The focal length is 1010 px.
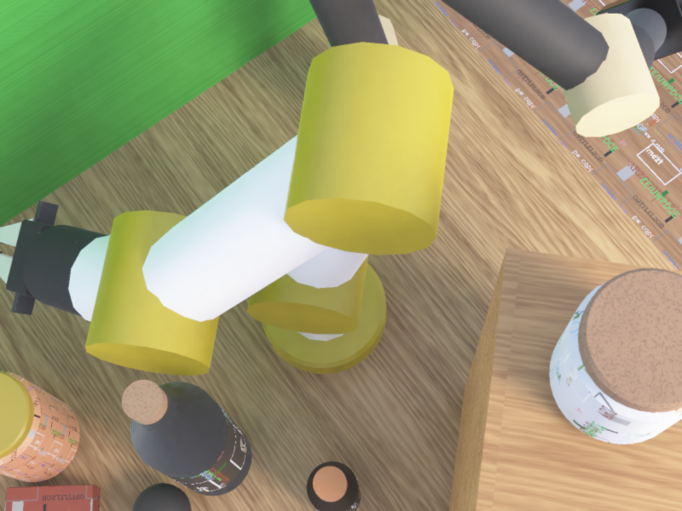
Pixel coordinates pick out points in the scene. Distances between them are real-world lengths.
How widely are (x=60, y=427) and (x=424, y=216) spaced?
0.511m

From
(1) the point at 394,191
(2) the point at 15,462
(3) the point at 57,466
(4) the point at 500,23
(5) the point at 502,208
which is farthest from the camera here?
(5) the point at 502,208

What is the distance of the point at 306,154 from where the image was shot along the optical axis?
629 millimetres

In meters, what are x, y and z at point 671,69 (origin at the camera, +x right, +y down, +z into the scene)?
(0.708, -0.399, 2.157)

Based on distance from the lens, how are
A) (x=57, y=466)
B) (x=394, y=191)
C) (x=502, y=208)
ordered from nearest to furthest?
1. (x=394, y=191)
2. (x=57, y=466)
3. (x=502, y=208)

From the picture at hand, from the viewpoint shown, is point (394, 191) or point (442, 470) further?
point (442, 470)

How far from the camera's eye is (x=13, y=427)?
88.9 centimetres

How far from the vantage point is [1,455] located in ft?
2.905

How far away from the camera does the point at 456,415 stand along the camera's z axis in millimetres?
1015

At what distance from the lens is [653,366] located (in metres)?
0.485

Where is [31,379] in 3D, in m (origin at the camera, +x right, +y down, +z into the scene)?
(-0.323, 0.130, 1.052)

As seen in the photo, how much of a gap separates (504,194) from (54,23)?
49.3 cm

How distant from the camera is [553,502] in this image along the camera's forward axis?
0.562 meters

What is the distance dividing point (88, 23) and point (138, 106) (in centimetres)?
17.0

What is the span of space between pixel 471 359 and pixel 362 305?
0.411 ft

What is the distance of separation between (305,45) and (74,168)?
0.976ft

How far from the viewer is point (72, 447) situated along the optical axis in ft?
3.302

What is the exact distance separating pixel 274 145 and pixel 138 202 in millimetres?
163

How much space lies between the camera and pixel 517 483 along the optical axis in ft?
1.859

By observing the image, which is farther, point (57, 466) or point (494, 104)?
point (494, 104)

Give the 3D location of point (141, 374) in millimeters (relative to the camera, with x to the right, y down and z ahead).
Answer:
(-207, 124, 1047)

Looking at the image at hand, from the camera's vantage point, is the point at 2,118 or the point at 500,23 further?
the point at 2,118

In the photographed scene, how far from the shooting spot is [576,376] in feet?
1.669
